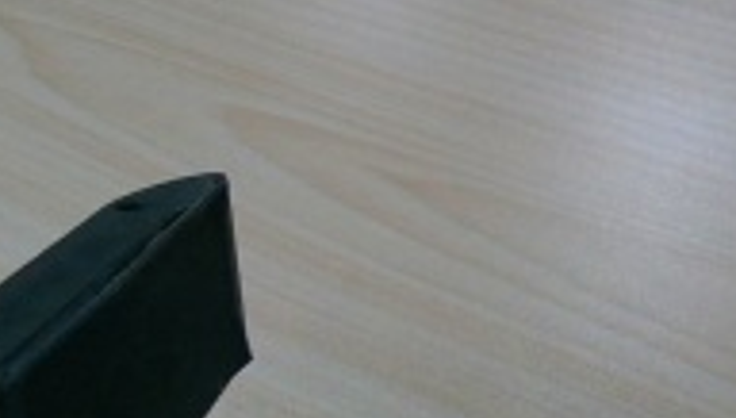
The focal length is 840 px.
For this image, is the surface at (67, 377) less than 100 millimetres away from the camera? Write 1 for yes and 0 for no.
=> 1
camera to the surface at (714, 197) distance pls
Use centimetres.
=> It's 19.2 centimetres away.
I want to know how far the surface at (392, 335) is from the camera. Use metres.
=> Maybe 0.167 metres.
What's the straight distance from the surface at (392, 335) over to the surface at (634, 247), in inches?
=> I get 2.3 inches.
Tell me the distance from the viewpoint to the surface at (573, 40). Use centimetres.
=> I'd estimate 24.9 centimetres.
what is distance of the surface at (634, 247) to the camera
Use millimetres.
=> It's about 181 millimetres away.
